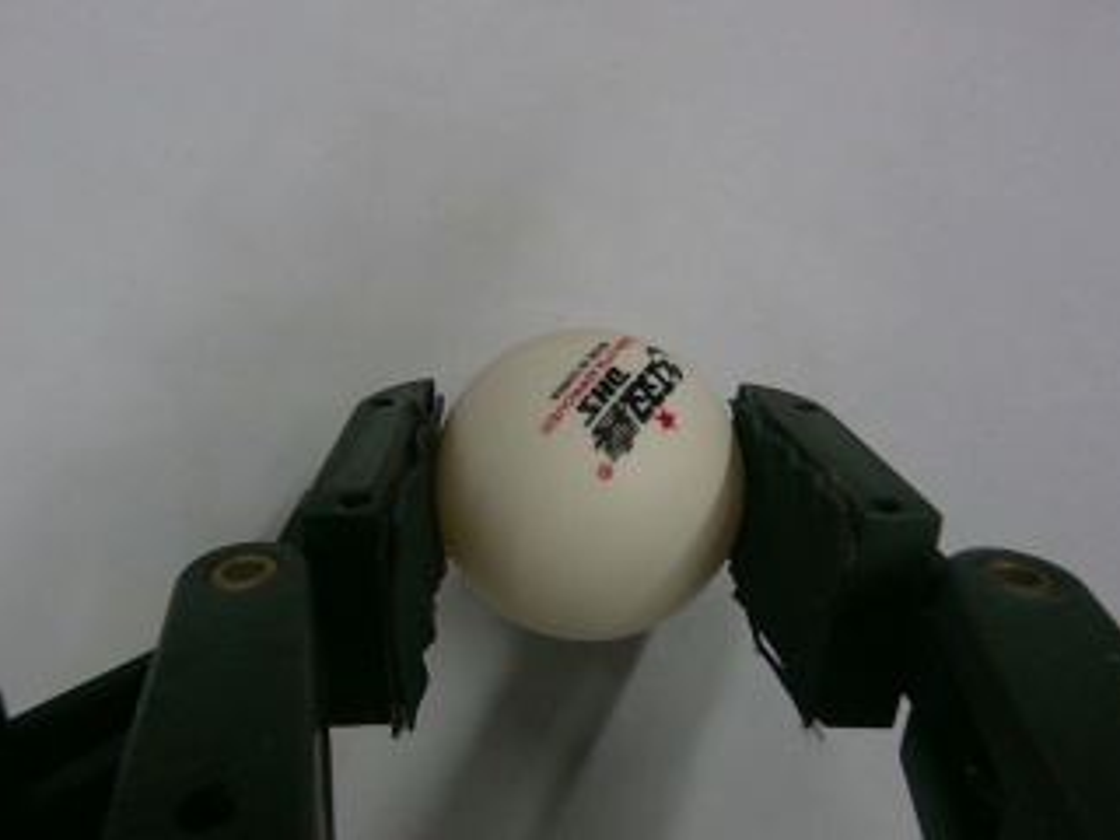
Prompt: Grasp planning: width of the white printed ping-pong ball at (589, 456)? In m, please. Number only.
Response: 0.033

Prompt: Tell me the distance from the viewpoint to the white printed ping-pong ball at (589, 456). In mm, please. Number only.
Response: 74

